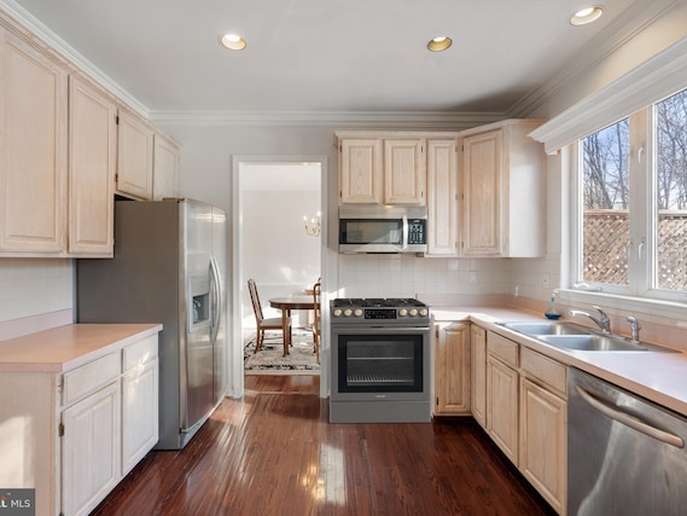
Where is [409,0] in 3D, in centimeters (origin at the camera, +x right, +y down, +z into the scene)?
(34, -135, 187)

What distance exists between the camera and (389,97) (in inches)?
119

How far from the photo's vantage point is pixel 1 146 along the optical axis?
1.54 m

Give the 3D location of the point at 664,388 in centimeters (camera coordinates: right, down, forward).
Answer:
(107, 43, 120)

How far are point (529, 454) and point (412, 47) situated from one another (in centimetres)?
253

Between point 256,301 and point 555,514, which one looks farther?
point 256,301

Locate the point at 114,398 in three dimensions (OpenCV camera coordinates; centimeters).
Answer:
(-124, 76, 190)

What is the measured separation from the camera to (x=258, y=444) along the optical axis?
2.53m

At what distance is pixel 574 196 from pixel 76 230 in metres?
3.29

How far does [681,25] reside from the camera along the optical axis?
1746mm

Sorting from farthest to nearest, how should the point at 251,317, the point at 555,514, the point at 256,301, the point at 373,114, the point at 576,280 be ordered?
the point at 251,317 → the point at 256,301 → the point at 373,114 → the point at 576,280 → the point at 555,514

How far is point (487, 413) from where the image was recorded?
2.56 metres

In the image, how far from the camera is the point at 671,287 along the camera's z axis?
1.88 meters

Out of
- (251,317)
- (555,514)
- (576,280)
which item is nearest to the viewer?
(555,514)

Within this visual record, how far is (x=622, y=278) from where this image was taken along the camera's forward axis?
219 centimetres

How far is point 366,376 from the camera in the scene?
9.48ft

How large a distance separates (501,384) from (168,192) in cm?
306

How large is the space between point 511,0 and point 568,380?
1919mm

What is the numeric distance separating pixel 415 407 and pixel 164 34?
123 inches

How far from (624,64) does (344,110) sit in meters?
2.05

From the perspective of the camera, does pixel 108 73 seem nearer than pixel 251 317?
Yes

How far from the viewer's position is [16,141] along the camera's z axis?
5.28 ft

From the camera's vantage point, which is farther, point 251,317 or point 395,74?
point 251,317
